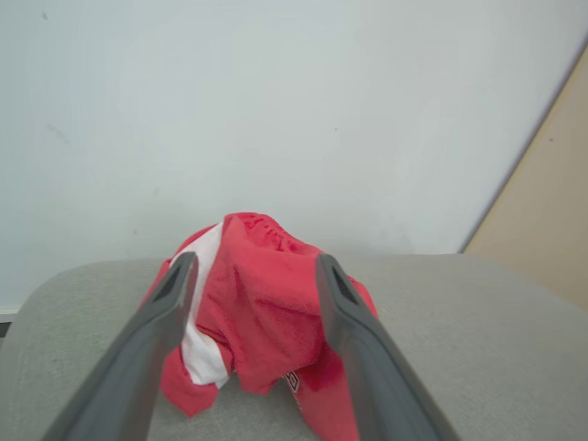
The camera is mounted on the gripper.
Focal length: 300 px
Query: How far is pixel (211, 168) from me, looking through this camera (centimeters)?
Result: Estimated at 59.3 centimeters.
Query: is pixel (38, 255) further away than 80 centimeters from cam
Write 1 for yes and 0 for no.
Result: 0
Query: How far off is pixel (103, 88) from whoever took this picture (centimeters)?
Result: The camera is 45.0 centimeters from pixel (103, 88).
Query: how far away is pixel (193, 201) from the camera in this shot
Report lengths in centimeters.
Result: I'd estimate 60.7 centimeters.
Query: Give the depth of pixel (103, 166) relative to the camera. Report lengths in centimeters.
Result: About 49.6 centimeters.
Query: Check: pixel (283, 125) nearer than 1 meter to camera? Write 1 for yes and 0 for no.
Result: 1
